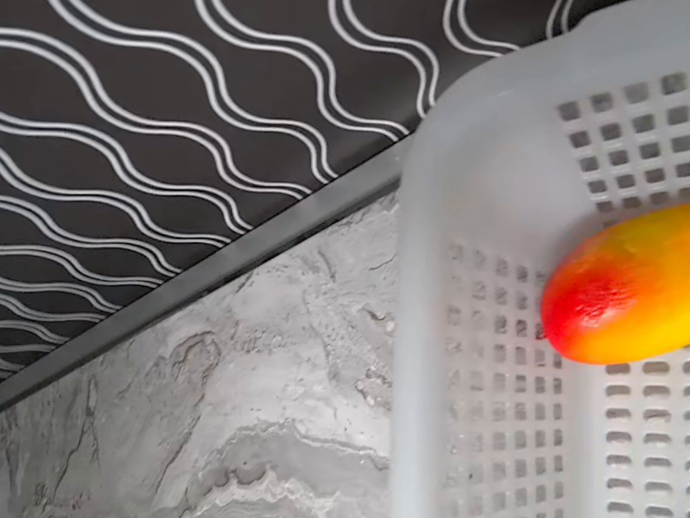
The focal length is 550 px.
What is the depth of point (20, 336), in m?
0.495
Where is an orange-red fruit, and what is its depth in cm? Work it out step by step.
Pixel: (651, 280)
Opposite edges: (632, 218), (672, 351)
Apparent span = sqrt((672 - 632)^2 + (351 - 218)^2) = 139 px
Actual span ≈ 4.8 cm
Distance from the camera = focal length * actual span / apparent span = 550 * 4.8 / 139 = 19.0 cm
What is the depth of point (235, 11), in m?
0.250
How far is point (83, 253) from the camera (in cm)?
39.9
